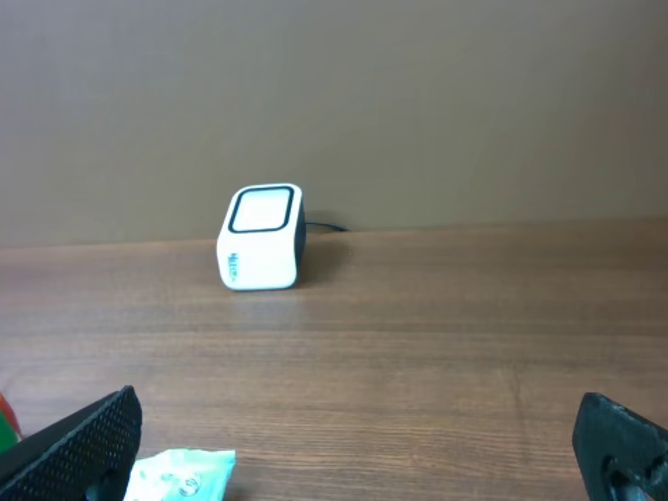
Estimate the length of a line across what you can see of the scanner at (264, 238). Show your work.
True span: about 13.8 cm
Opposite edges: (223, 283), (303, 198)
Span in the image = sqrt((303 - 223)^2 + (283 - 198)^2) = 117 px
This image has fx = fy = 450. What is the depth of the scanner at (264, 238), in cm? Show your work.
Depth = focal length * true span / span in the image = 450 * 13.8 / 117 = 53.1 cm
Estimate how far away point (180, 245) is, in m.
0.661
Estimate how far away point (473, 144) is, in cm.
57.3
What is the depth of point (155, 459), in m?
0.277
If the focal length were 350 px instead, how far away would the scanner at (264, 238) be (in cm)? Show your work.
Depth = focal length * true span / span in the image = 350 * 13.8 / 117 = 41.3 cm
